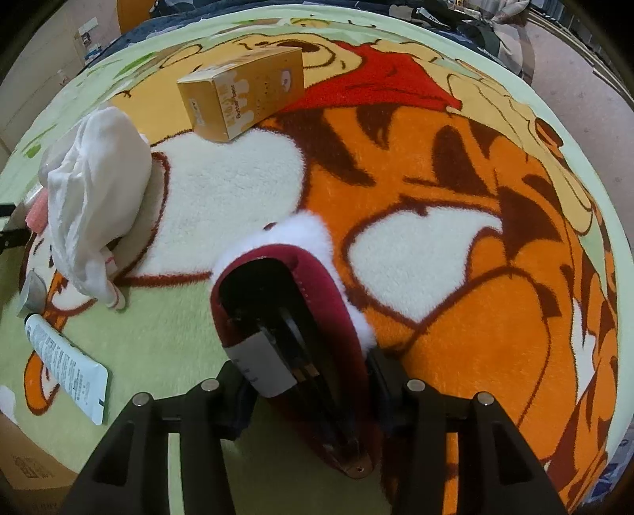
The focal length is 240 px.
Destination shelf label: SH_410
Q1. ok so the surface at [510, 193] and the surface at [379, 403], which one is further away from the camera in this shot
A1. surface at [510, 193]

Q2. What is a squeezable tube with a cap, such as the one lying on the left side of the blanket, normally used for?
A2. It is normally used to store and dispense a cream, gel or paste.

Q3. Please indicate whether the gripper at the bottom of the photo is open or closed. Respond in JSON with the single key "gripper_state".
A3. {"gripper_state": "open"}

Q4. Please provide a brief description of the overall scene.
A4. Several items rest on a soft blanket printed with large cartoon characters, including an orange one with dark stripes. Among them are a yellowish box, a white cloth-like item, a tube and a dark red holder with white fluffy trim that contains a dark object. Black gripper parts are visible along the bottom edge of the view.

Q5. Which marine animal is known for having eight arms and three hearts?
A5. The octopus.

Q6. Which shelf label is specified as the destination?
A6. SH_410

Q7. Please estimate how far the surface at [475, 367] lies from the red fur-trimmed pouch at pixel [293, 317]. In mm, please. Just the number.
A7. 101

